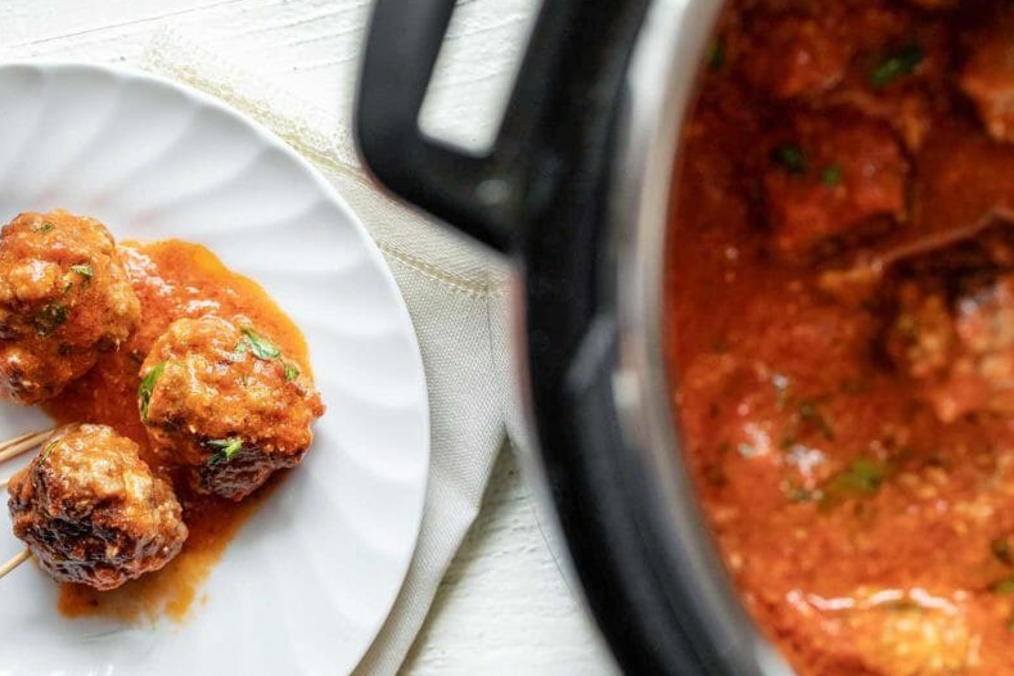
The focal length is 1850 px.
farther target (the browned meatball located at (45, 303), the meatball located at (886, 634)) = The browned meatball.
the beige linen napkin located at (451, 507) depth estimate = 47.6 cm.
